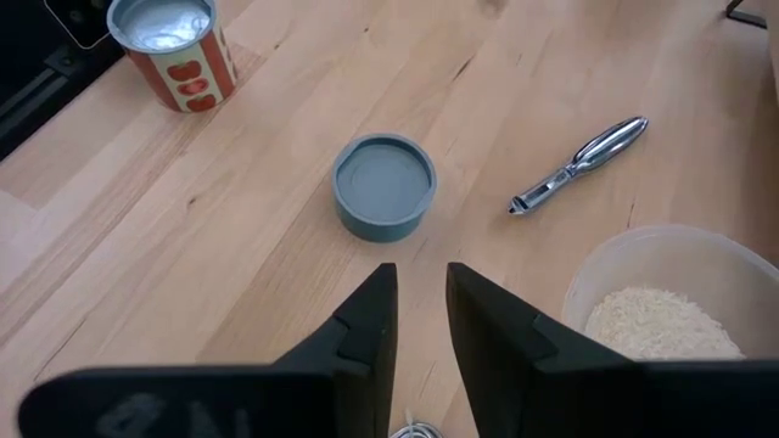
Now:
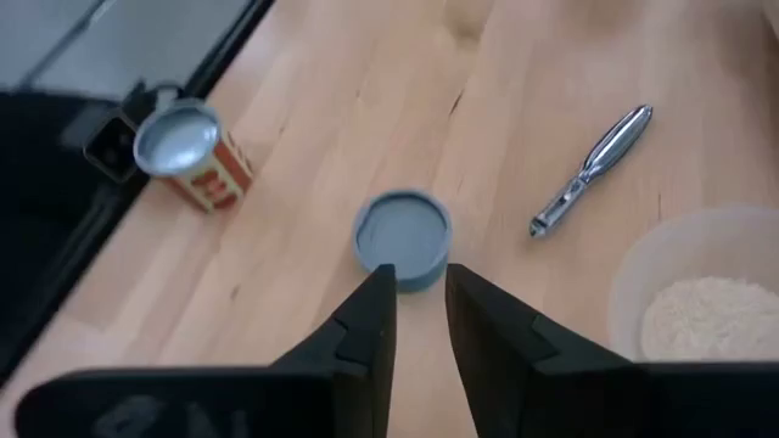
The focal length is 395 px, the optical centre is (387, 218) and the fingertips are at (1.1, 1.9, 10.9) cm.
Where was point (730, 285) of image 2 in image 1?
[674, 299]
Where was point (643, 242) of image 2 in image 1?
[613, 241]
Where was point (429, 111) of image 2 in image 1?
[435, 68]
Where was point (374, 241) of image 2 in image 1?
[354, 182]
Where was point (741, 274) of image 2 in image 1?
[685, 291]
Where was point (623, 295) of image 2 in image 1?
[583, 287]
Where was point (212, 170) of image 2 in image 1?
[195, 63]
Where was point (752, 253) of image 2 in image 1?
[700, 274]
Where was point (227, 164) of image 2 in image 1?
[213, 62]
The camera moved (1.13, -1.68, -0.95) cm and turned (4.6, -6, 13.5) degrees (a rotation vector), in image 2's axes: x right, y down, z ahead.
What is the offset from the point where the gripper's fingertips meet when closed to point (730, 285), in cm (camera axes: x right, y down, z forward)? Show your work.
In image 1: (674, 299)
Lens distortion: small
Without the rotation = (674, 299) rotated by (-4.6, 6, -13.5) degrees = (764, 259)
Shift in x = 764 - 730 = 34 px
Pixels from centre = 764 - 387 = 377 px
Depth = (focal length * move right - pixels from centre * move ahead) / shift = (395 * 1.13 - 377 * (-0.95)) / 34 = (446.35 - (-358.15)) / 34 = 804.5 / 34 = 23.7 cm
Right of the camera ~ 20.9 cm
Down from the camera ~ 4.1 cm
Offset = (right, down, depth) - fingertips = (20.9, 4.1, 23.7) - (1.1, 1.9, 10.9) = (19.8, 2.2, 12.8) cm
Between the fingers? no
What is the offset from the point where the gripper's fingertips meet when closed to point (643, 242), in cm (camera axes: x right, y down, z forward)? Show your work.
In image 1: (613, 241)
Lens distortion: small
Without the rotation = (613, 241) rotated by (-4.6, 6, -13.5) degrees = (675, 213)
Shift in x = 675 - 643 = 32 px
Pixels from centre = 675 - 387 = 288 px
Depth = (focal length * move right - pixels from centre * move ahead) / shift = (395 * 1.13 - 288 * (-0.95)) / 32 = (446.35 - (-273.6)) / 32 = 719.95 / 32 = 22.5 cm
Right of the camera = (x - centre x) * depth / focal length = (643 - 387) * 22.5 / 395 = 14.6 cm
Down from the camera = (y - centre y) * depth / focal length = (242 - 218) * 22.5 / 395 = 1.4 cm
Offset = (right, down, depth) - fingertips = (14.6, 1.4, 22.5) - (1.1, 1.9, 10.9) = (13.5, -0.5, 11.6) cm
Between the fingers? no
